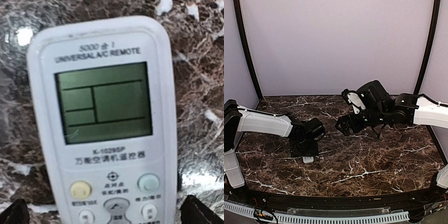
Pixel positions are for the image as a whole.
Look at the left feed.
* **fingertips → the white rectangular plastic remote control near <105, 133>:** 5 cm
